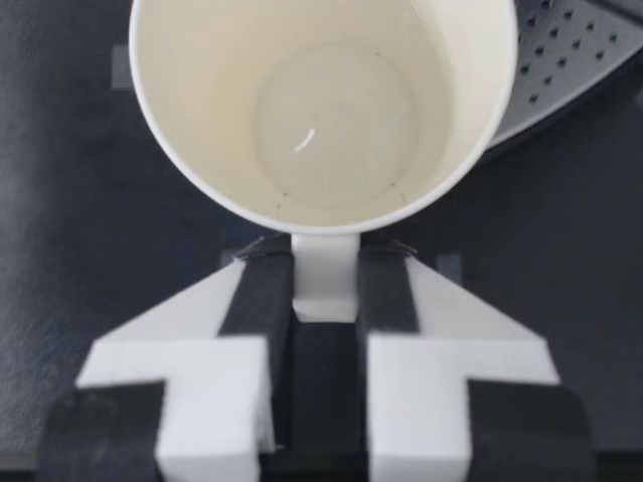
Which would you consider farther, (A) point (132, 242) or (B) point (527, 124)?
(A) point (132, 242)

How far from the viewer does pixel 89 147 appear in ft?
0.907

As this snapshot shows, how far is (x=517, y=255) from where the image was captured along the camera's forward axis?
264 millimetres

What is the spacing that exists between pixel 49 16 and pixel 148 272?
123 mm

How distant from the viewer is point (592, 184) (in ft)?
0.873

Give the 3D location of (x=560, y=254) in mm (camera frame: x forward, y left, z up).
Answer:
(263, -98, -5)

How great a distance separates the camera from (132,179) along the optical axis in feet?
0.899

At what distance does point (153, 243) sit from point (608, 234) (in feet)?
0.619

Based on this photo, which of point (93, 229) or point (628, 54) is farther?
point (93, 229)

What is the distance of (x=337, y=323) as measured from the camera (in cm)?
26.4

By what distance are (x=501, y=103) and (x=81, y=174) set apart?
22.4cm

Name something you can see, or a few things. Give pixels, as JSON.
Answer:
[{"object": "cup", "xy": [323, 100]}]

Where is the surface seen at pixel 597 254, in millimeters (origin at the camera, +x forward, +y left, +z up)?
(262, -113, -5)

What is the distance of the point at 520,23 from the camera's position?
0.794 feet

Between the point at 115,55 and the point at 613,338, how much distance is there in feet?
0.790

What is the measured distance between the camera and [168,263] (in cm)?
26.9

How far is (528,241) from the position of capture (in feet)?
0.868
